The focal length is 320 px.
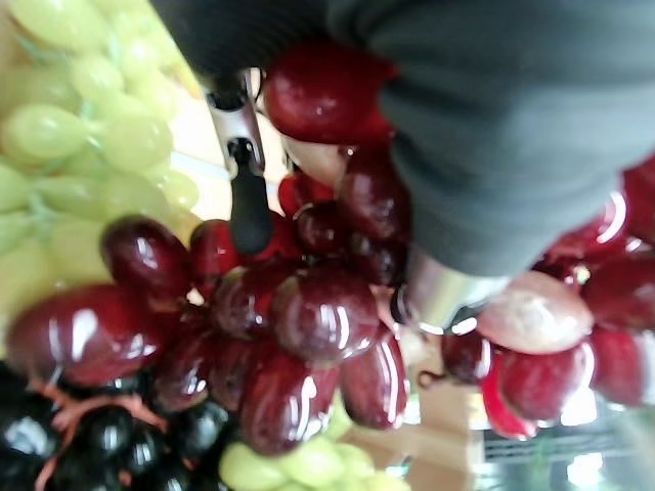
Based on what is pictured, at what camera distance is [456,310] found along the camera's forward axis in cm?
7.1

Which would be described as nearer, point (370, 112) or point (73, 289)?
point (370, 112)

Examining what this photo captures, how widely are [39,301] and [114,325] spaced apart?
20mm

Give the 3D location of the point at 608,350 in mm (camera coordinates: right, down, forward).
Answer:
(76, 24, 90)

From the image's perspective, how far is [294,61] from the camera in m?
0.064

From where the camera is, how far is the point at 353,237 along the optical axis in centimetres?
8.4

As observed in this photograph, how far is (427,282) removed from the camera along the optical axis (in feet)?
0.220

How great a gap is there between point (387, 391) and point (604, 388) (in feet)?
0.212

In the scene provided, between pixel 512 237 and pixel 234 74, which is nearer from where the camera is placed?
pixel 512 237

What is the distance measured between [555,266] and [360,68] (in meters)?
0.071

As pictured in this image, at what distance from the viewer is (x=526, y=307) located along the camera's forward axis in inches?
3.10

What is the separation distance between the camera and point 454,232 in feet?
0.173

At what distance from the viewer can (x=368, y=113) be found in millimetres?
63

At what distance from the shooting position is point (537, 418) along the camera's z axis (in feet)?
0.311

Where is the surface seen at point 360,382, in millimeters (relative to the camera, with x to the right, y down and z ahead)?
(8, 34, 93)

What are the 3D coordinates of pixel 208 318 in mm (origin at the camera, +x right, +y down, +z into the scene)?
(-41, 18, 105)

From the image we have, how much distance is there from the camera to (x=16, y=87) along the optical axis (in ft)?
0.376

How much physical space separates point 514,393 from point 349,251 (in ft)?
0.213

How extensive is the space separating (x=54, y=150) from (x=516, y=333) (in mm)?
160

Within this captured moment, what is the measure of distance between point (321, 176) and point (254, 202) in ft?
0.076

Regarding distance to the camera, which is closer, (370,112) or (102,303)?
(370,112)
